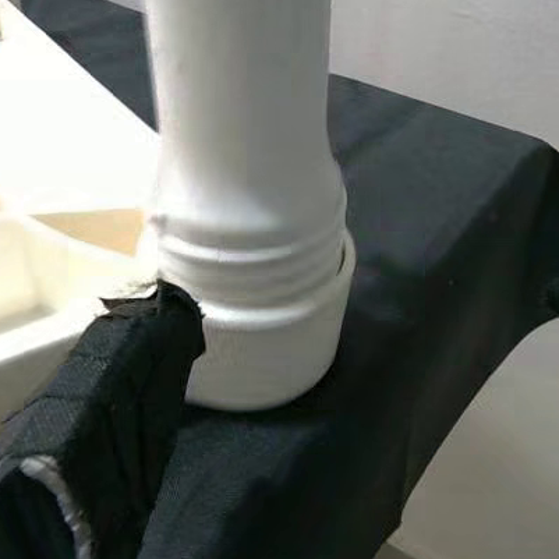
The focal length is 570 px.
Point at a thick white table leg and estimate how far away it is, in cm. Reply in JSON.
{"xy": [247, 222], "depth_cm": 14.1}
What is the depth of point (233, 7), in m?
0.118
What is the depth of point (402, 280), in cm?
23.2
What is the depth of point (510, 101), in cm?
42.9
